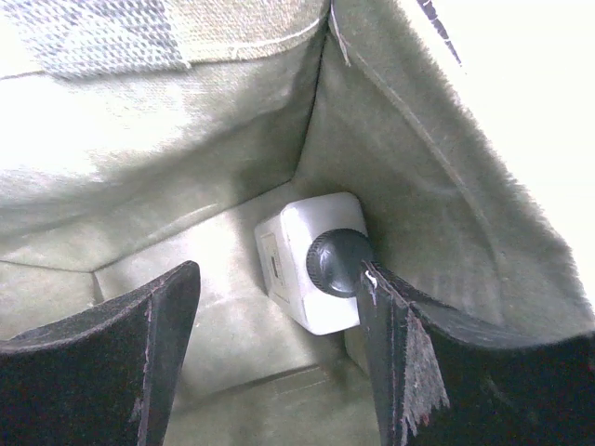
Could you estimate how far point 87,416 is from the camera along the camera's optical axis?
70 mm

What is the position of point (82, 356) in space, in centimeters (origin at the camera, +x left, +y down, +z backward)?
(4.1, 2.4, -6.8)

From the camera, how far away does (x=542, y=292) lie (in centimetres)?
8.4

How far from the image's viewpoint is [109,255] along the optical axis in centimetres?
30.4

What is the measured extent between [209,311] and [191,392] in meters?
0.073

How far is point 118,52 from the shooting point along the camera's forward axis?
0.291ft

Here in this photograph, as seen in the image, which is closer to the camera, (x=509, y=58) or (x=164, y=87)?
(x=164, y=87)

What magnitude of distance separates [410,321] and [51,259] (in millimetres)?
281

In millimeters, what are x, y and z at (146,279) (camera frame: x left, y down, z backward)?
(135, 47, -324)

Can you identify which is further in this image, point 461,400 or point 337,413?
point 337,413

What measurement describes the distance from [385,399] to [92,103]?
0.398 feet

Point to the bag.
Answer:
[139, 167]

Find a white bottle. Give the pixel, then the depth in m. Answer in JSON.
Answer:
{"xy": [296, 246], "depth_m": 0.195}

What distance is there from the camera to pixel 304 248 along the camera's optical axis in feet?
0.634

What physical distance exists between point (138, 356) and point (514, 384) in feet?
0.272

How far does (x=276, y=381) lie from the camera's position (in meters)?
0.328

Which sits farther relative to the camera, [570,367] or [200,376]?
[200,376]

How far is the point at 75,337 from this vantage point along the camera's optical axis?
70 millimetres

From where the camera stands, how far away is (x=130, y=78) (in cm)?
9.8
